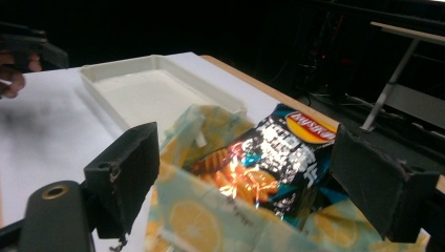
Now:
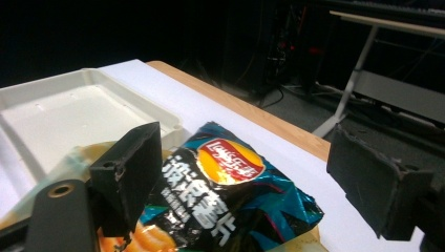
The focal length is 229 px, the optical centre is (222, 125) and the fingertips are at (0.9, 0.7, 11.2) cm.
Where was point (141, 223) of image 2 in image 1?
[244, 165]
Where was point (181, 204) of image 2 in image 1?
[277, 153]
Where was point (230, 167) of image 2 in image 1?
[314, 131]
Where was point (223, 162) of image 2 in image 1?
[307, 127]
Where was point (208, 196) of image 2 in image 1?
[300, 149]
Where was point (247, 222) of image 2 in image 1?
[322, 176]
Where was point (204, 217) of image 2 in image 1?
[297, 163]
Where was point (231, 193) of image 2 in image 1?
[318, 148]
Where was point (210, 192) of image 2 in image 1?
[301, 146]
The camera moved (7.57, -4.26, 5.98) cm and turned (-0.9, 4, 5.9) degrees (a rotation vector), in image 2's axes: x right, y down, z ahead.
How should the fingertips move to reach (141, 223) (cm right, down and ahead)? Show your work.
Match in image 1: (244, 165)
Lens distortion: small
Corrected for the turn = (244, 165) rotated by (0.9, -4, -5.9) degrees = (232, 159)
Parallax in x = 232 − 141 = 91 px
Pixels from centre = 232 − 222 = 10 px
Depth = (focal length × move right − pixels from centre × move ahead) / parallax = (229 × 7.57 − 10 × 5.98) / 91 = (1733.53 − 59.8) / 91 = 1673.73 / 91 = 18.4 cm
Right of the camera = (x − centre x) × depth / focal length = (141 − 222) × 18.4 / 229 = -6.5 cm
Down from the camera = (y − centre y) × depth / focal length = (223 − 125) × 18.4 / 229 = 7.9 cm
Offset = (right, down, depth) − fingertips = (-6.5, 7.9, 18.4) − (0.9, 0.7, 11.2) = (-7.4, 7.2, 7.2) cm
Would closing now pinch that exact spot? no
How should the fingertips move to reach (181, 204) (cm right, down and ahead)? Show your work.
Match in image 1: (277, 153)
Lens distortion: small
Corrected for the turn = (277, 153) rotated by (0.9, -4, -5.9) degrees = (263, 144)
Parallax in x = 263 − 181 = 82 px
Pixels from centre = 263 − 222 = 41 px
Depth = (focal length × move right − pixels from centre × move ahead) / parallax = (229 × 7.57 − 41 × 5.98) / 82 = (1733.53 − 245.18) / 82 = 1488.35 / 82 = 18.2 cm
Right of the camera = (x − centre x) × depth / focal length = (181 − 222) × 18.2 / 229 = -3.3 cm
Down from the camera = (y − centre y) × depth / focal length = (204 − 125) × 18.2 / 229 = 6.3 cm
Offset = (right, down, depth) − fingertips = (-3.3, 6.3, 18.2) − (0.9, 0.7, 11.2) = (-4.2, 5.6, 7.0) cm
Would closing now pinch that exact spot? no
